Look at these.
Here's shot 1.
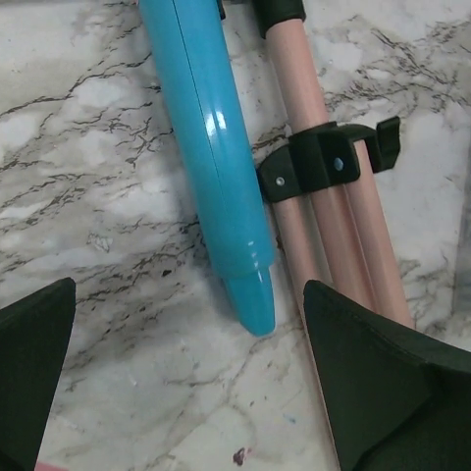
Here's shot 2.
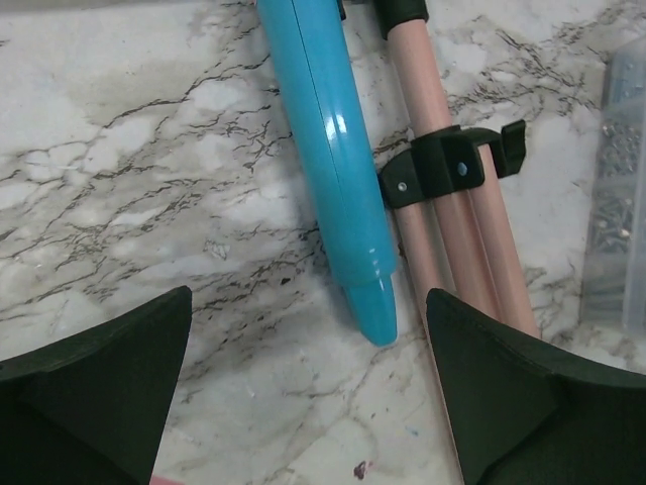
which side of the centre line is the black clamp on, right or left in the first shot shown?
Right.

